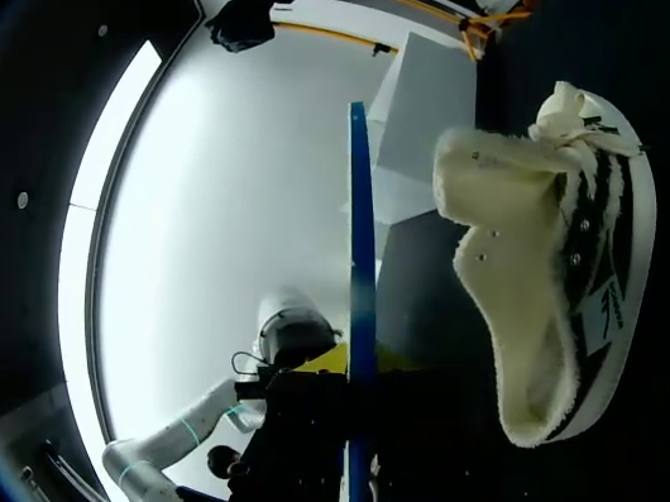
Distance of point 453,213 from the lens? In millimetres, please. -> 149 mm.
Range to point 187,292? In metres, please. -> 1.464 m.
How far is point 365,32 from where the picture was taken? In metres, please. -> 1.609 m.
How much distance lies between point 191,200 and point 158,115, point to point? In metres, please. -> 0.773 m.
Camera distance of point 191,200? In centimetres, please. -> 148.2 cm.
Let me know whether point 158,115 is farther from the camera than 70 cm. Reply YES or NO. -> YES.
